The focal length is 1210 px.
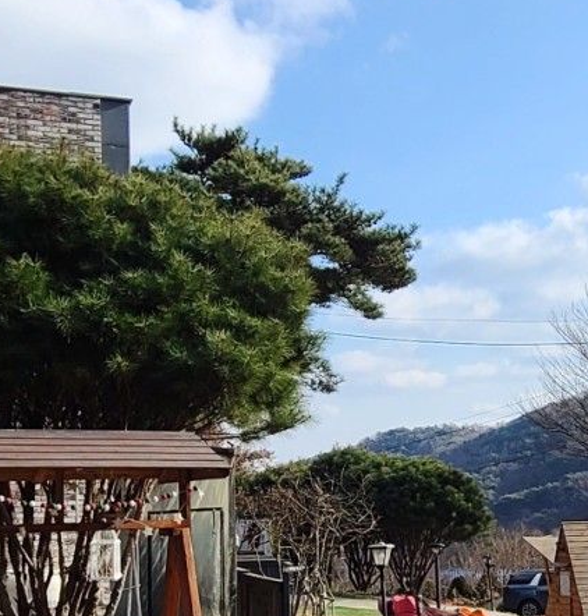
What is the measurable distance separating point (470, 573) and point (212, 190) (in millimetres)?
14931

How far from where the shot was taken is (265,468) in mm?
31632

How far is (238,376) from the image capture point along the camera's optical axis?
10632mm

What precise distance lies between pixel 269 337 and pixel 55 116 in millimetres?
5458

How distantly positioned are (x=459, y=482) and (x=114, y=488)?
836 inches

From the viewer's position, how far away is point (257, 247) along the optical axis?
11569mm

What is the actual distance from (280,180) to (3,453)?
58.9 ft

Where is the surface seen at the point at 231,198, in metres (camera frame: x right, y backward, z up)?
(-1.27, -25.07, 2.24)

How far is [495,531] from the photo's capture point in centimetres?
3617

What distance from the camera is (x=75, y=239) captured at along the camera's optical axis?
10.8 metres

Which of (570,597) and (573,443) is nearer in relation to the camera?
(570,597)

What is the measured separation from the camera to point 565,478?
7618 cm

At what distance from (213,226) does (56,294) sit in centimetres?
178

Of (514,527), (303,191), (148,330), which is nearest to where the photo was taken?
(148,330)

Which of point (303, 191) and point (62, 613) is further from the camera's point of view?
point (303, 191)

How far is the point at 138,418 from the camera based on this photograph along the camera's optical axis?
11156mm

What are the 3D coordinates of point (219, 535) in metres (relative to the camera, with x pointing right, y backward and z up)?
(-0.94, -15.03, -2.86)

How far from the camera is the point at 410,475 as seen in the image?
31527 mm

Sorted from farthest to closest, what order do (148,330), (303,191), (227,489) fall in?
(303,191), (227,489), (148,330)

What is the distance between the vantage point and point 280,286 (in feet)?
37.9

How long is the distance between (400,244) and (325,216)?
6.23 feet

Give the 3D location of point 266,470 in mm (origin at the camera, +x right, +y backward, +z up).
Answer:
(-714, -31441, -4251)

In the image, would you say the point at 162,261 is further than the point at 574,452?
No
